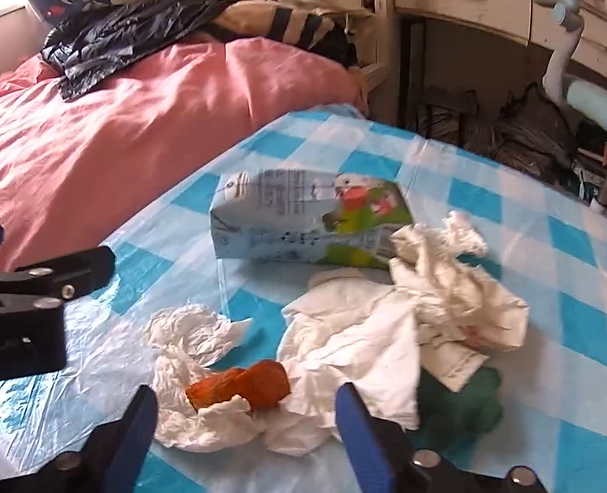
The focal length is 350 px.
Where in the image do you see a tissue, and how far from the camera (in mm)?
(188, 339), 182 mm

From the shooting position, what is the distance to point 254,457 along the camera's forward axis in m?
0.14

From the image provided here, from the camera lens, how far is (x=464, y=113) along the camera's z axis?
3.868 feet

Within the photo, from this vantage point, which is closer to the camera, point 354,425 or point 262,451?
point 354,425

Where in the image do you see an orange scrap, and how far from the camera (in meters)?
[241,387], 0.145 meters

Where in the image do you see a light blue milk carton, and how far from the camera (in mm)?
[303,219], 212 mm

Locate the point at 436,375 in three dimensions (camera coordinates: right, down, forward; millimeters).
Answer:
(63, 56, 147)

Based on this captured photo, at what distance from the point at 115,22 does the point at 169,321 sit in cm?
101.2

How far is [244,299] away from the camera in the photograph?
0.21m

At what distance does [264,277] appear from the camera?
0.23 m

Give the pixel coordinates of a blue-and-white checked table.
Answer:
[588,322]

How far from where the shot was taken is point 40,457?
0.12 metres

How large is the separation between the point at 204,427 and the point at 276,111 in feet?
1.36

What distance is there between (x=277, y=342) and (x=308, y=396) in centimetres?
4.5

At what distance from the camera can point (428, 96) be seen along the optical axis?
1.31m

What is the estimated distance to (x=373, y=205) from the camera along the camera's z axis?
207mm

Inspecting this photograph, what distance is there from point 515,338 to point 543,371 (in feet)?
0.11

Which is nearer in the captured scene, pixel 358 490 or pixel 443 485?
pixel 443 485

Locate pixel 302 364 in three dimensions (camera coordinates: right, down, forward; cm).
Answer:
(0.0, 5.8, 16.5)

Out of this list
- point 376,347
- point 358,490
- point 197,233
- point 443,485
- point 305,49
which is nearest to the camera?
point 443,485

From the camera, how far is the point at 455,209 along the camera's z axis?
29.3cm
